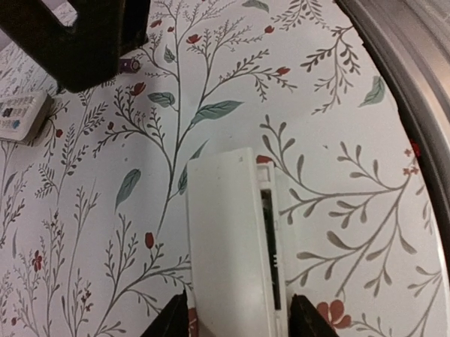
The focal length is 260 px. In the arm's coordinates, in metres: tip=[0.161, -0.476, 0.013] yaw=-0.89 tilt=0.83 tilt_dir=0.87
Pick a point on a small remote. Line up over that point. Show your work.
Small remote: pixel (24, 112)
Spot straight below the gripper: (239, 306)
Gap right in the image ≈ -0.188 m
Gap up in the image ≈ 0.127 m
Image right, in the arm's axes = (cos(yaw), sin(yaw)) = (cos(-0.89), sin(-0.89)) = (0.629, -0.777)
Image up, in the arm's axes = (-sin(yaw), cos(yaw)) = (0.777, 0.629)
Move = gap right × image right + gap up × image up = -0.188 × (0.629, -0.777) + 0.127 × (0.777, 0.629) = (-0.020, 0.226) m
New position = tip + move = (0.161, -0.476) + (-0.020, 0.226) = (0.141, -0.250) m
Length of the move = √((-0.020)² + 0.226²) = 0.227 m
Lined up before moving (within 0.02 m)? 0.227 ≥ 0.02, so no
